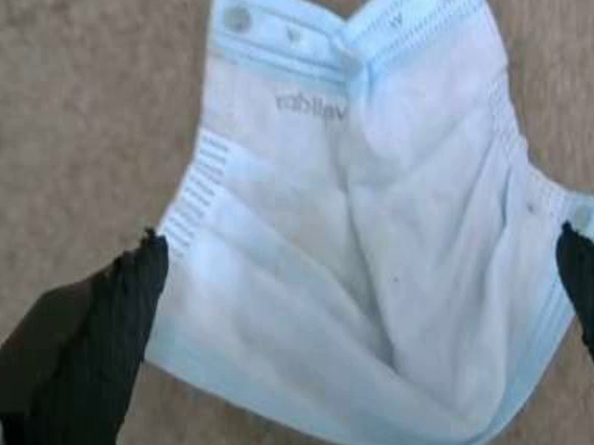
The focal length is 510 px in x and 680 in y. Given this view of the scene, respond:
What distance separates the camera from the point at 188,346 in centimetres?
13.4

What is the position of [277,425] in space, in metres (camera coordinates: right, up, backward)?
(-0.005, -0.042, -0.139)

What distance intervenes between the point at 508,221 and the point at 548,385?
0.132ft

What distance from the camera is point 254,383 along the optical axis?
13.1 centimetres

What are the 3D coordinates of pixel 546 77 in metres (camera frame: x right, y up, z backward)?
(0.083, 0.036, -0.165)

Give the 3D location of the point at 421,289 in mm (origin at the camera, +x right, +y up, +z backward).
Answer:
(34, -14, -136)

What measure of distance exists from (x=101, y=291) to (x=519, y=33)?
5.58 inches

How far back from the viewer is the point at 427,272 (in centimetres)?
13.7

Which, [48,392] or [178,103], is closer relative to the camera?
[48,392]

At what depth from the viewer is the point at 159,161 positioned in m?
0.15

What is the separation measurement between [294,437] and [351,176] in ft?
0.19

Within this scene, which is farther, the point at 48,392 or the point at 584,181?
the point at 584,181

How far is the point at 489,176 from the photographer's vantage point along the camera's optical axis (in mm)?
146

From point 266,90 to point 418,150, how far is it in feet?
0.15

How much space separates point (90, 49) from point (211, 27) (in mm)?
34

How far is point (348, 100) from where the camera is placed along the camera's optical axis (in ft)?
0.49

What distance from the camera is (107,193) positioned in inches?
5.66

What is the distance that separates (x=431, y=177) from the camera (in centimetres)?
14.2

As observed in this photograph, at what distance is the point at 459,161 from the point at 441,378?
0.05 m

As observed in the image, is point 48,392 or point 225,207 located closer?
point 48,392

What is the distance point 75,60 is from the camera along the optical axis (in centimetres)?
14.9
